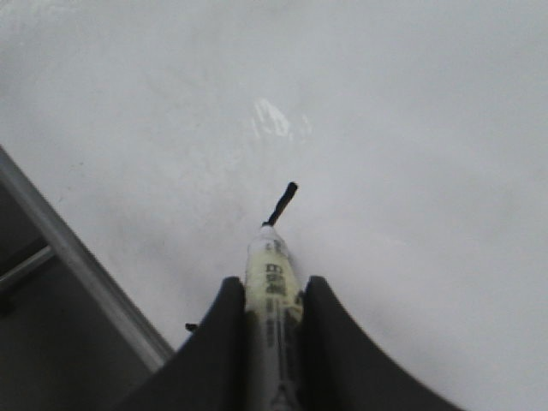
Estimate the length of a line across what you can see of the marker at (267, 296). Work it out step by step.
True size ≈ 1.3 cm
Edges: (246, 296), (301, 296)
Size in pixels = 301 - 246 = 55 px
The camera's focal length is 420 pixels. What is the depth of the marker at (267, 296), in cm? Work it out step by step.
Depth = focal length * true size / size in pixels = 420 * 1.3 / 55 = 9.9 cm
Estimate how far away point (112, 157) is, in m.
0.270
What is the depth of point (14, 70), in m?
0.328
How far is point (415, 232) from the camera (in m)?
0.175
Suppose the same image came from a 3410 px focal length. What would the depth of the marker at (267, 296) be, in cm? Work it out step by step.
Depth = focal length * true size / size in pixels = 3410 * 1.3 / 55 = 80.6 cm
